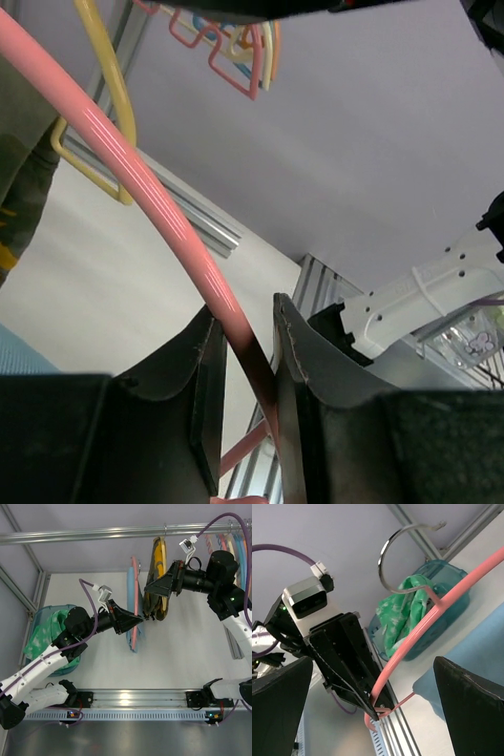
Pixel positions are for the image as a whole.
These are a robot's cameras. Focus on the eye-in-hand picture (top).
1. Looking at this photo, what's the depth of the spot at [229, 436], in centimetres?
50.5
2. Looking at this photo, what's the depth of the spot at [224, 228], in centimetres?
71.1
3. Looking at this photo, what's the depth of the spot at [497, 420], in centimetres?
3.2
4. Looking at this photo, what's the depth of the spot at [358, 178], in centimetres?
73.5
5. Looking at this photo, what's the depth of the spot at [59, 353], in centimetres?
45.4
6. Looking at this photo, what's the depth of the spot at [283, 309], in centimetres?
12.5
